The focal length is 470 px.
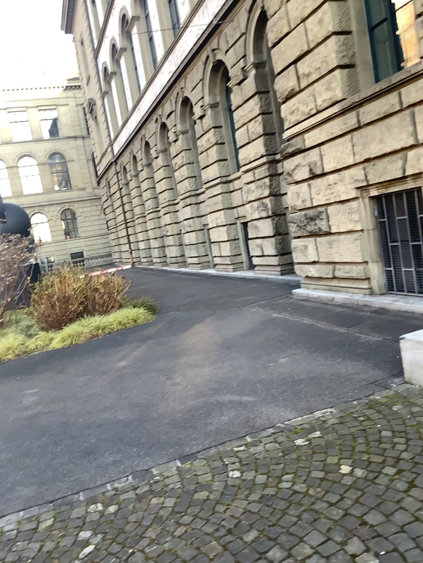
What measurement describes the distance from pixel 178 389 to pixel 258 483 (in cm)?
216

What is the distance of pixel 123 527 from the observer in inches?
108

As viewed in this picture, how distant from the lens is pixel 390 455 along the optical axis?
2971 millimetres

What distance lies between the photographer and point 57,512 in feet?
9.94

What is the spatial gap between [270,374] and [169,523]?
246cm

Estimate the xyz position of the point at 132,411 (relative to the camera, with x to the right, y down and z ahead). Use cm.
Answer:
(-76, 133, 455)

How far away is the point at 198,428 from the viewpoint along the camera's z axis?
3.92m

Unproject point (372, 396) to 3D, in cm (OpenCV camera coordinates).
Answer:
(135, 101, 388)

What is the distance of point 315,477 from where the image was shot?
9.42 ft

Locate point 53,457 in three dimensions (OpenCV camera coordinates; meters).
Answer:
(-1.31, 1.51, 3.86)

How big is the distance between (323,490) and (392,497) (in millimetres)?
377

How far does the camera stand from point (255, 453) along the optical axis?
10.9 feet

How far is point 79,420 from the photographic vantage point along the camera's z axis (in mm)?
4551

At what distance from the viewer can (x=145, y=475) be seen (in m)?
3.30

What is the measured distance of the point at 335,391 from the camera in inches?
164
